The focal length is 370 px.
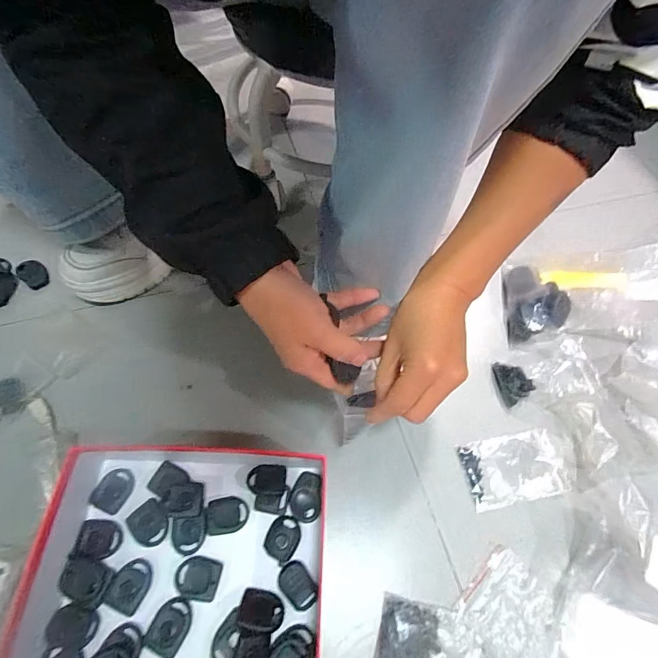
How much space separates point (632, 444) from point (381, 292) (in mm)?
367

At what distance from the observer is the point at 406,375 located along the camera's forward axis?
25.5 cm

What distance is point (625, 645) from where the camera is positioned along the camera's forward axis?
0.32 meters

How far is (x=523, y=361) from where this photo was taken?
1.486 ft

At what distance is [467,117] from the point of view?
0.532 ft

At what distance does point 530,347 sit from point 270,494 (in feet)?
1.21

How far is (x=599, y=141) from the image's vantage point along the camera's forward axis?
0.23 meters

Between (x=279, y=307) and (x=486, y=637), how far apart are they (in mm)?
349

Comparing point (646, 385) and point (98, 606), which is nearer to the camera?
point (98, 606)

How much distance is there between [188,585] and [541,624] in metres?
0.32

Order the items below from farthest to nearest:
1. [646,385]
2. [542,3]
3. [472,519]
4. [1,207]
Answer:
[1,207] → [646,385] → [472,519] → [542,3]

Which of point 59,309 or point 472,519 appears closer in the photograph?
point 472,519

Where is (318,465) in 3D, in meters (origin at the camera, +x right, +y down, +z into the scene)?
(-0.011, 0.143, 0.388)

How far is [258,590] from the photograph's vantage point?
13.23 inches

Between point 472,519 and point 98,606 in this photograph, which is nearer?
point 98,606

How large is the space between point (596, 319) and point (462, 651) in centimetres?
41.8

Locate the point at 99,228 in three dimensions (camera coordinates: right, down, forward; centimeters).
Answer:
(-23.8, -10.4, 38.5)

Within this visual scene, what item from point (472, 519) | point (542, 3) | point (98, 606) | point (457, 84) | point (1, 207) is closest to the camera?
point (542, 3)

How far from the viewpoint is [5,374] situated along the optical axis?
0.41 m

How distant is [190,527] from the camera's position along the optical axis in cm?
35.3

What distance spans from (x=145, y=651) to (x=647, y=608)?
0.43 meters

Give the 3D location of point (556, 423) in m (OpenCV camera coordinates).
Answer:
(0.262, 0.109, 0.428)

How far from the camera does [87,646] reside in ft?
1.01
